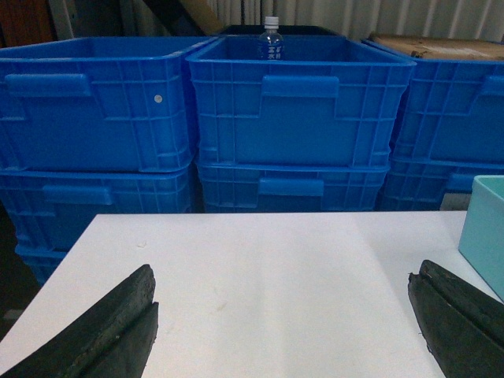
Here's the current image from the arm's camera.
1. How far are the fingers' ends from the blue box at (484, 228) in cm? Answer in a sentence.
Distance is 35.8 cm.
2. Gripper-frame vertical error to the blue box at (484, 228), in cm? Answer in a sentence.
Go 14.4 cm down.
